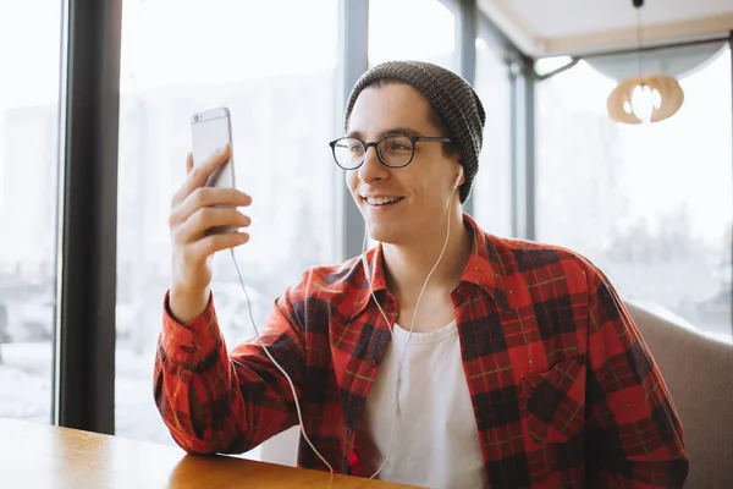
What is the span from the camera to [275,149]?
2.42m

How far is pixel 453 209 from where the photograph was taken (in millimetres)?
1300

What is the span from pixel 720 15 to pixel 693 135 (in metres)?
0.81

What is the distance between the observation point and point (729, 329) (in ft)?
14.8

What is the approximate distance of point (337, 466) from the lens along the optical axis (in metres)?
1.19

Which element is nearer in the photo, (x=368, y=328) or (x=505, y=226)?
(x=368, y=328)

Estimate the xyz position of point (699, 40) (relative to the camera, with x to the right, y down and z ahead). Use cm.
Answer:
(236, -144, 456)

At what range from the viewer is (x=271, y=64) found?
234 centimetres

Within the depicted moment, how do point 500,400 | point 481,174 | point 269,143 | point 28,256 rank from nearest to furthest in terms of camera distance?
point 500,400
point 28,256
point 269,143
point 481,174

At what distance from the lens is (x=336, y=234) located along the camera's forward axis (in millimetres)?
2609

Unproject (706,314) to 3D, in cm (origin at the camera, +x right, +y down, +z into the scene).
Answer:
(242, 50, 458)

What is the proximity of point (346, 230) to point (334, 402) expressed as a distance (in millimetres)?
1333

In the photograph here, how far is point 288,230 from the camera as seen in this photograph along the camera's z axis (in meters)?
2.47

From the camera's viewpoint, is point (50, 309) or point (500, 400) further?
point (50, 309)

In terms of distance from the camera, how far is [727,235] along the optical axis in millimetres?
4543

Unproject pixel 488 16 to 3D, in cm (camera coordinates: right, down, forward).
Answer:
(80, -151, 425)

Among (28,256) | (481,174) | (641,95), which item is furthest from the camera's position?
(481,174)

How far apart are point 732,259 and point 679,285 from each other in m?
0.38

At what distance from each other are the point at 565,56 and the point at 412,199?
4.33 meters

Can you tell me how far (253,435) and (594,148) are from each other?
447 centimetres

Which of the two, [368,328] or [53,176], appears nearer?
[368,328]

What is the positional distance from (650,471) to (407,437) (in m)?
0.41

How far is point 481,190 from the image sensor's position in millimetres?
4336
